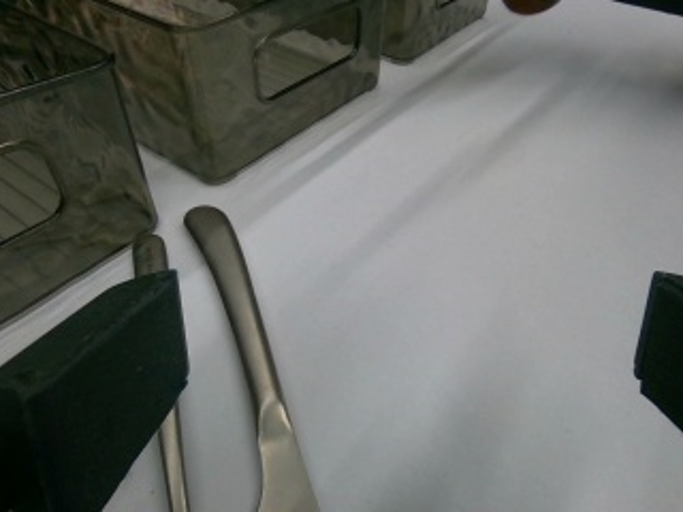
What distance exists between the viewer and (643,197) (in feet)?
0.801

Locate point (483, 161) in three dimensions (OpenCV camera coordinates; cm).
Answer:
(8.2, -5.4, 26.1)

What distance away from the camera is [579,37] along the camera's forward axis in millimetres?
394

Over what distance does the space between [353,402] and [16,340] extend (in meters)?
0.123

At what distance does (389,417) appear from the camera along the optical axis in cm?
15.6

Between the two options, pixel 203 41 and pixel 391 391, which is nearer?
pixel 391 391

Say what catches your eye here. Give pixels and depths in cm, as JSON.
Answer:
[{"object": "fork", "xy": [173, 459], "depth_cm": 14.3}, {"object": "steel knife", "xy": [248, 353], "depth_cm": 16.8}]

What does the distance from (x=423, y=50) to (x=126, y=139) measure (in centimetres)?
25.1

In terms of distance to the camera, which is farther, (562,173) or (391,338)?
(562,173)

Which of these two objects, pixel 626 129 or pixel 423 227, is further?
pixel 626 129

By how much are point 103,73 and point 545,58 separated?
330 mm

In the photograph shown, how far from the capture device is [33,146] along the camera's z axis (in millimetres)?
154

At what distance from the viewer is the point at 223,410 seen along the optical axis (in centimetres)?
15.6

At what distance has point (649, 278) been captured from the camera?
20.4 centimetres

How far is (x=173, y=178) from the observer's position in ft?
0.785

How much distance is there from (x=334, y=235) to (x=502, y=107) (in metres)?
0.169

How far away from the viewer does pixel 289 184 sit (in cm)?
24.0

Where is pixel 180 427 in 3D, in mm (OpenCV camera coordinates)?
(-51, 55, 151)
